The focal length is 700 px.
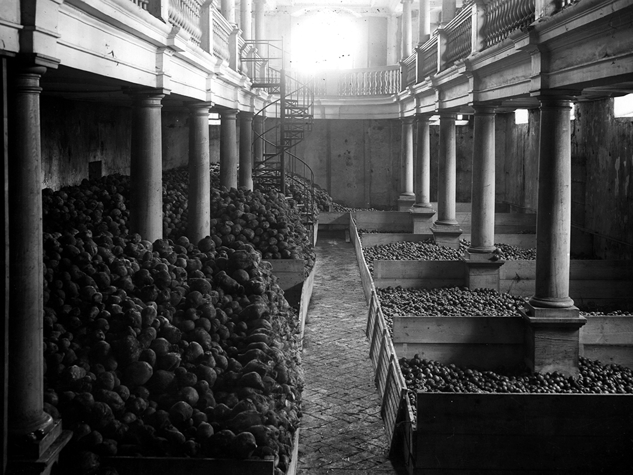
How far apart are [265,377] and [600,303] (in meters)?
8.11

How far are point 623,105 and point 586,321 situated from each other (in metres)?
7.24

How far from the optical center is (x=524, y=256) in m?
15.7

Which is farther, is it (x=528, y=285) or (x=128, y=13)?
(x=528, y=285)

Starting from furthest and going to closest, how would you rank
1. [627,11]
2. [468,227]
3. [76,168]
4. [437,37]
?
[468,227] > [437,37] > [76,168] > [627,11]

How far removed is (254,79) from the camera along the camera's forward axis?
18373 mm

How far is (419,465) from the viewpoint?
6.56 metres

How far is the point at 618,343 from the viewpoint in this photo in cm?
986

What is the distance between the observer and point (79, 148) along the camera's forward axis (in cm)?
1337

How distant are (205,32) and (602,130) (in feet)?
30.7

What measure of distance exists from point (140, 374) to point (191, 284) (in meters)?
2.14

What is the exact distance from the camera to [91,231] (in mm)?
9988

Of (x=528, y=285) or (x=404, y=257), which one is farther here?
(x=404, y=257)

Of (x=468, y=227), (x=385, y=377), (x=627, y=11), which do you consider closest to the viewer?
(x=627, y=11)

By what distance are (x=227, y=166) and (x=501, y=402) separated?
11.1m

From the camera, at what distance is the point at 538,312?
369 inches

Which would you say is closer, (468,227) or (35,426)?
(35,426)

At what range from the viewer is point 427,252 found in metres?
16.4

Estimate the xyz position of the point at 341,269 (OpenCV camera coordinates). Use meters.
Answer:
(0.58, 0.75, 16.58)

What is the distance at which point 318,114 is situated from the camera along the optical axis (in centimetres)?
2517

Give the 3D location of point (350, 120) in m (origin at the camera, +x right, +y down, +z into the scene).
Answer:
(1.30, -4.52, 27.02)

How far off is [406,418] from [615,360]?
444 centimetres

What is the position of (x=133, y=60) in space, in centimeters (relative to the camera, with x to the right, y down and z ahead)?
(-210, -203, 799)
